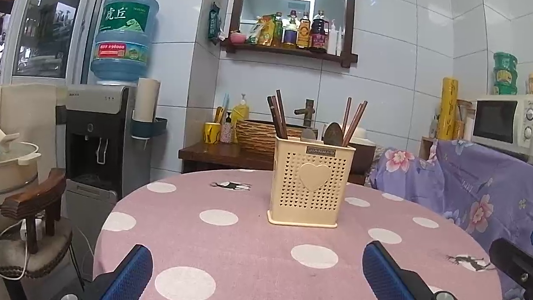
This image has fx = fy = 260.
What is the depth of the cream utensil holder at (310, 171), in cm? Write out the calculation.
True span ≈ 13.6 cm
Edges: (272, 179), (345, 188)
Apparent span = √((345 - 272)² + (188 - 179)²) = 74 px
Depth = focal length × true span / apparent span = 260 × 13.6 / 74 = 47.8 cm
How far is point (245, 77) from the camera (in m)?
1.440
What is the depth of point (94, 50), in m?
0.874
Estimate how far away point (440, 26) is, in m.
1.205
